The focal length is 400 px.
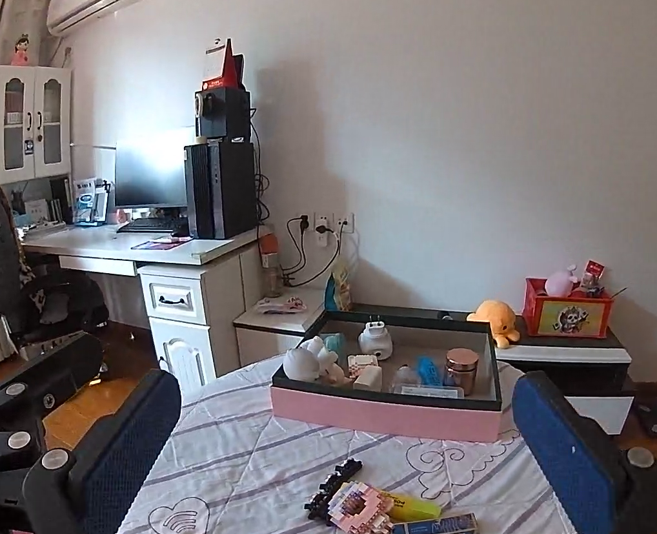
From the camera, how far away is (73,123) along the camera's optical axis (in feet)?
6.827

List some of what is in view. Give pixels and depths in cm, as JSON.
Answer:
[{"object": "low cabinet", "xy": [565, 359], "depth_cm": 116.0}, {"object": "copper-lidded jar", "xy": [459, 369], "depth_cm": 50.7}, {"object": "pink box", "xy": [384, 417], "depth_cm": 45.0}, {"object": "pink brick toy", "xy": [361, 507], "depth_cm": 32.5}, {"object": "yellow tube", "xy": [410, 507], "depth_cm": 32.2}, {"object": "blue tube", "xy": [435, 527], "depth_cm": 29.4}]

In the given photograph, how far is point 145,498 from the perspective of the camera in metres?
0.335

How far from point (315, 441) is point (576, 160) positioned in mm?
1478

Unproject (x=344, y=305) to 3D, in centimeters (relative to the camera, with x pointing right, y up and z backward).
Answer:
(6.7, -15.6, -162.9)

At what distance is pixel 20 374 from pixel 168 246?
144.3 centimetres

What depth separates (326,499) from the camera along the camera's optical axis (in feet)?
1.129

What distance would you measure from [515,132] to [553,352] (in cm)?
85.2

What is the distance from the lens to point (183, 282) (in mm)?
1330

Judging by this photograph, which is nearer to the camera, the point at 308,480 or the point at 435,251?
the point at 308,480

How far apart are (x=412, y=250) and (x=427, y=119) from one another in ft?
1.780

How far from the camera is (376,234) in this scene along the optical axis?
5.431 ft

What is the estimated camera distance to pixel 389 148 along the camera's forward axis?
1554mm

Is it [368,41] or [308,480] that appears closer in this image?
[308,480]

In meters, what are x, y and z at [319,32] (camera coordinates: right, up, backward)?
(-0.049, 1.016, -1.516)

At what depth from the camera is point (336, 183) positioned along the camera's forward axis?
5.429 ft

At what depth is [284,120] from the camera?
1.655 meters

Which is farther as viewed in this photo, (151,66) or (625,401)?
(151,66)
